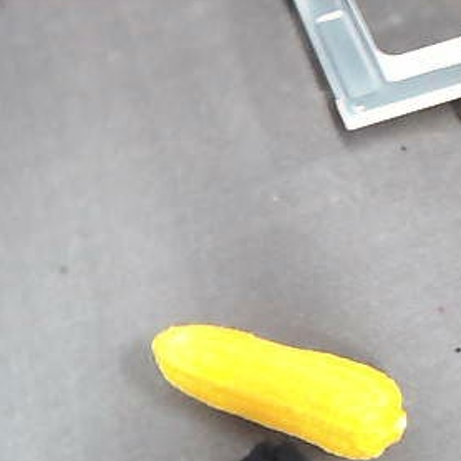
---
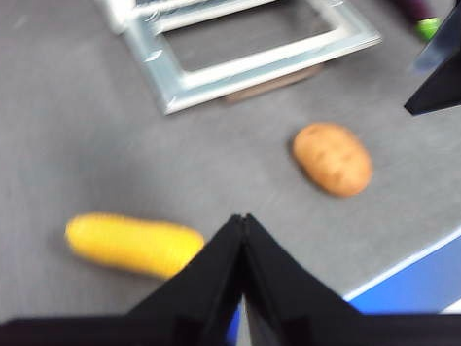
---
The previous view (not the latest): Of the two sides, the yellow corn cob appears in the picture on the right.
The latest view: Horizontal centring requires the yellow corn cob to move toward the right.
